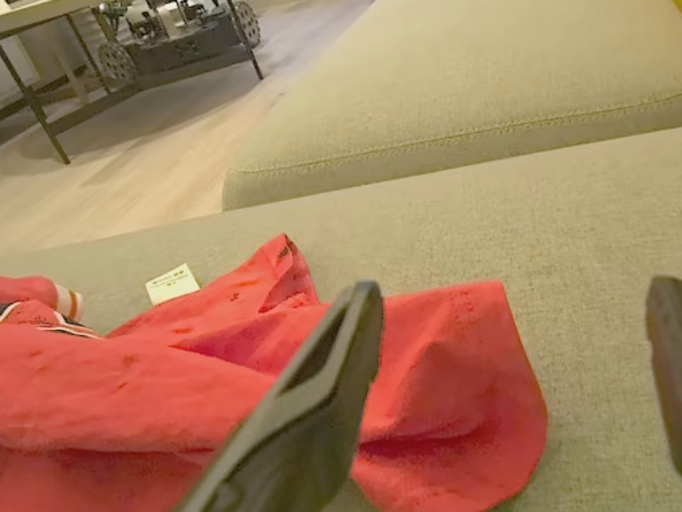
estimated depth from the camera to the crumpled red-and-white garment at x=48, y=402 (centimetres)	27
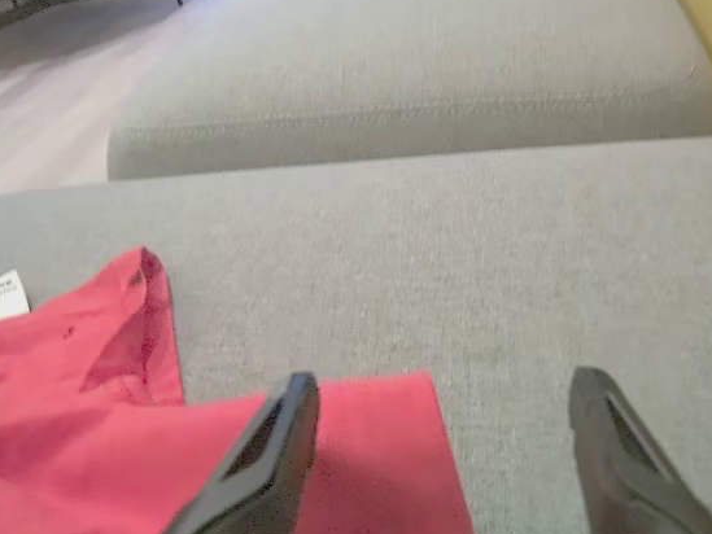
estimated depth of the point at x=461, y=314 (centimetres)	24
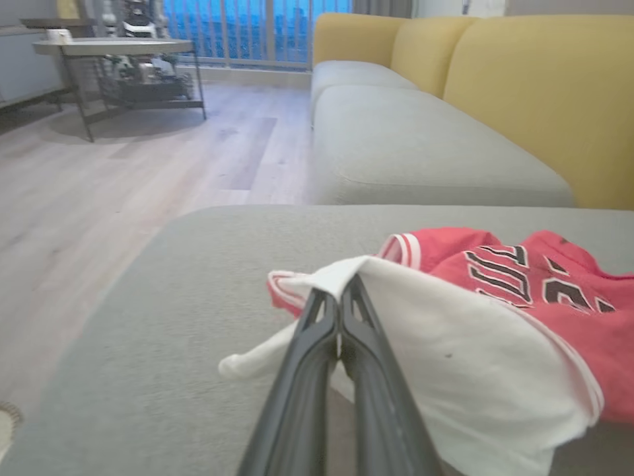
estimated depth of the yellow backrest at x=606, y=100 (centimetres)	61
